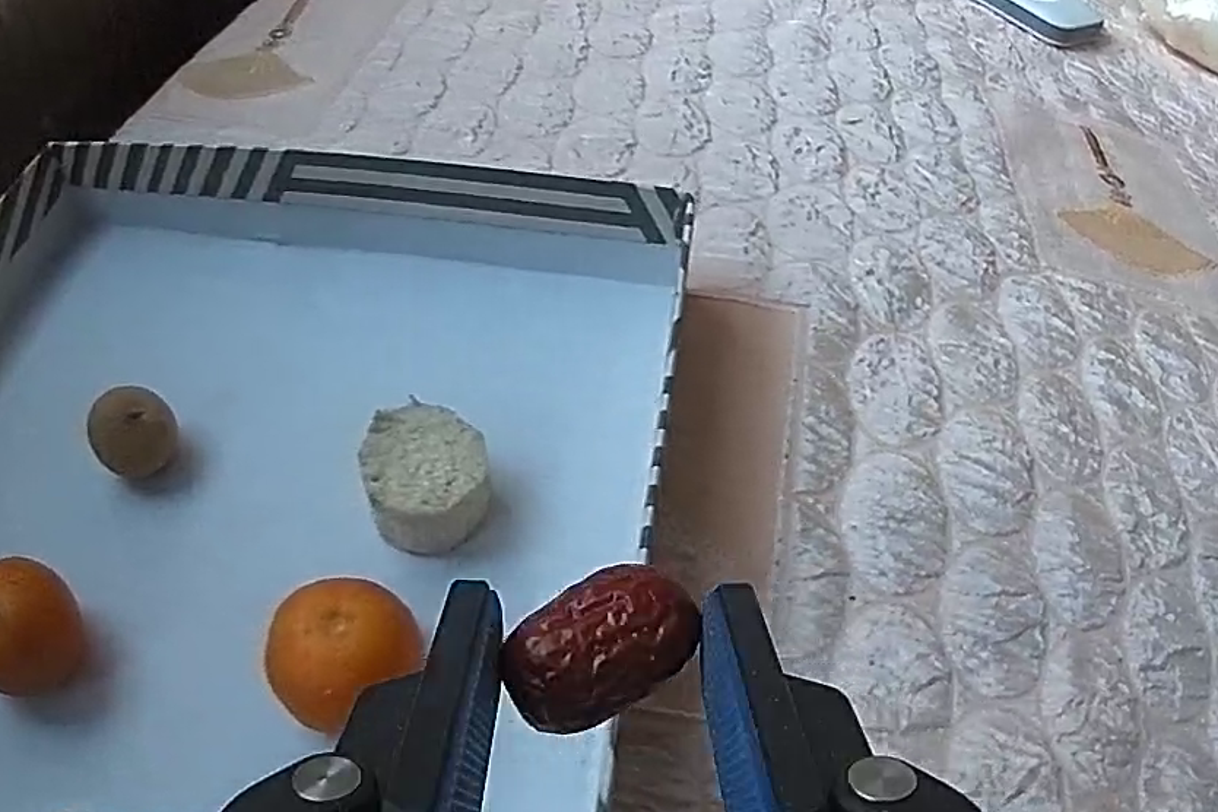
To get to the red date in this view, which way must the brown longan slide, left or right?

right

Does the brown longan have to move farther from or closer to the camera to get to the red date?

closer

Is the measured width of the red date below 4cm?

yes

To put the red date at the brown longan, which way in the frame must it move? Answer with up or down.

up

